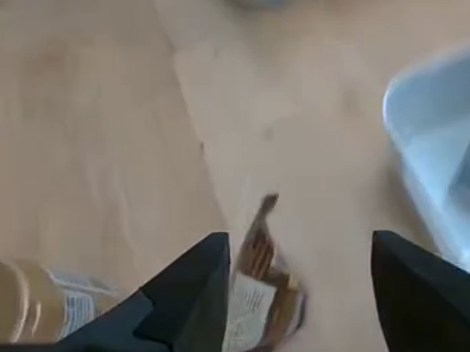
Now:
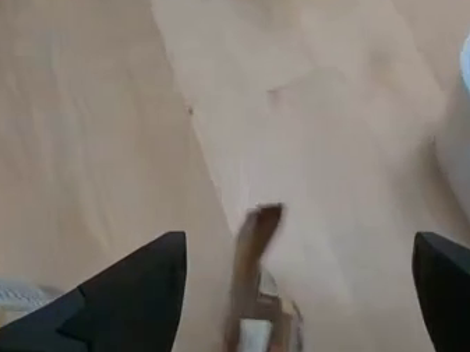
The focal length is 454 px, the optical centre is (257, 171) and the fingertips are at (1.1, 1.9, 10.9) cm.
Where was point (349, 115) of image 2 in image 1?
[325, 144]
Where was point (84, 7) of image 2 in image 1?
[122, 66]
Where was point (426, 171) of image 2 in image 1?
[385, 188]
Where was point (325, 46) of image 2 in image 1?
[307, 90]
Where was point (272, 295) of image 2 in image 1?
[283, 272]
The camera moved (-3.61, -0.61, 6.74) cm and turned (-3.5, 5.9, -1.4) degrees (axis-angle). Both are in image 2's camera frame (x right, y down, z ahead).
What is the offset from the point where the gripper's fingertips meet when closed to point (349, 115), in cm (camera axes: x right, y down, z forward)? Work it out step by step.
In image 1: (325, 144)
Lens distortion: small
With the camera's turn undone = (325, 144) rotated by (3.5, -5.9, 1.4) degrees = (279, 118)
Parallax in x = 279 - 349 = -70 px
Pixels from centre = 279 - 257 = 22 px
Depth = (focal length * move right - pixels from centre * move ahead) / parallax = (454 * (-3.61) - 22 * 6.74) / (-70) = (-1638.94 - 148.28) / (-70) = -1787.22 / (-70) = 25.5 cm
Right of the camera = (x - centre x) * depth / focal length = (349 - 257) * 25.5 / 454 = 5.2 cm
Down from the camera = (y - centre y) * depth / focal length = (115 - 171) * 25.5 / 454 = -3.1 cm
From the fingertips = (right, down, depth) - fingertips = (5.2, -3.1, 25.5) - (1.1, 1.9, 10.9) = (4.1, -5.0, 14.6) cm
Between the fingers? no
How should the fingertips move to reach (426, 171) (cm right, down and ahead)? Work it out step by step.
In image 1: (385, 188)
Lens distortion: small
With the camera's turn undone = (385, 188) rotated by (3.5, -5.9, 1.4) degrees = (336, 163)
Parallax in x = 336 - 426 = -90 px
Pixels from centre = 336 - 257 = 79 px
Depth = (focal length * move right - pixels from centre * move ahead) / parallax = (454 * (-3.61) - 79 * 6.74) / (-90) = (-1638.94 - 532.46) / (-90) = -2171.4 / (-90) = 24.1 cm
Right of the camera = (x - centre x) * depth / focal length = (426 - 257) * 24.1 / 454 = 9.0 cm
Down from the camera = (y - centre y) * depth / focal length = (171 - 171) * 24.1 / 454 = 0.0 cm
From the fingertips = (right, down, depth) - fingertips = (9.0, 0.0, 24.1) - (1.1, 1.9, 10.9) = (7.9, -1.9, 13.2) cm
Between the fingers? no
